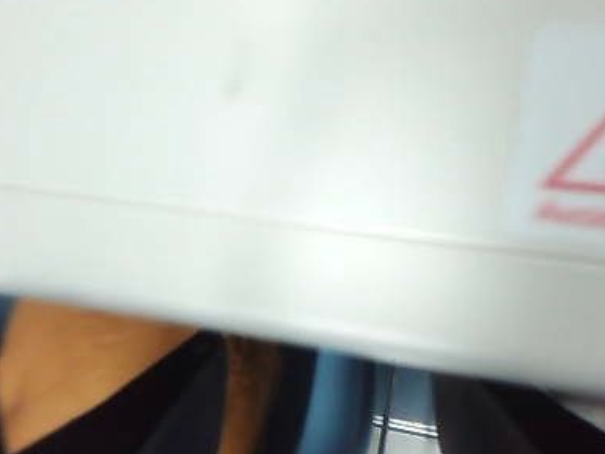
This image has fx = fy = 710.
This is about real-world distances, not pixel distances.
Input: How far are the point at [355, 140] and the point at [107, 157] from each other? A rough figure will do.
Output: 0.03 metres
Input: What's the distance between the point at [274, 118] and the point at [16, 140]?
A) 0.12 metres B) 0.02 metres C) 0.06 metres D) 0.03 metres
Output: D)
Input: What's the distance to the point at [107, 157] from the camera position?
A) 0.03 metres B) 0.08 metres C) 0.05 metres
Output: B)
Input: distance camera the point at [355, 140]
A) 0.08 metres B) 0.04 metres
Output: A)
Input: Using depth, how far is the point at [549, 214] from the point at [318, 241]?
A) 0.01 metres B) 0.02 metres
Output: B)
